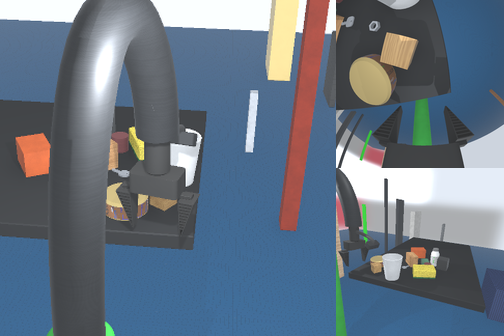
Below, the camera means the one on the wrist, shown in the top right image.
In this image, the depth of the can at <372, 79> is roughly 10 centimeters.
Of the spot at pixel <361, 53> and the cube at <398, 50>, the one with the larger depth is the spot at pixel <361, 53>.
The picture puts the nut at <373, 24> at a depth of 9 centimeters.
